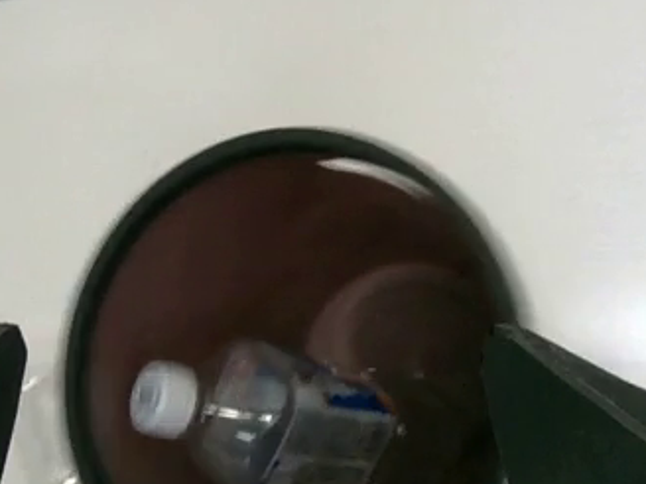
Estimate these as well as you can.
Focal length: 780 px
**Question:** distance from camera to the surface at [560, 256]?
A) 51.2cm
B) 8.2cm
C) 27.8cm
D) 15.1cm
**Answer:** A)

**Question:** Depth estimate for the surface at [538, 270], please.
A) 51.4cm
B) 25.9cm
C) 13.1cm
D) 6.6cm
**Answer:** A)

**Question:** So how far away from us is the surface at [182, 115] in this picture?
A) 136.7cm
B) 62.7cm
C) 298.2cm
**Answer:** B)

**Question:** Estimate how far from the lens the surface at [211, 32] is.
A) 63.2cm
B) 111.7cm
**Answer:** A)

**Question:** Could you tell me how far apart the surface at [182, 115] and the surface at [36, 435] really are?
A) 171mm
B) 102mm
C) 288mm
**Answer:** C)

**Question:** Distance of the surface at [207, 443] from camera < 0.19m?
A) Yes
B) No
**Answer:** B)

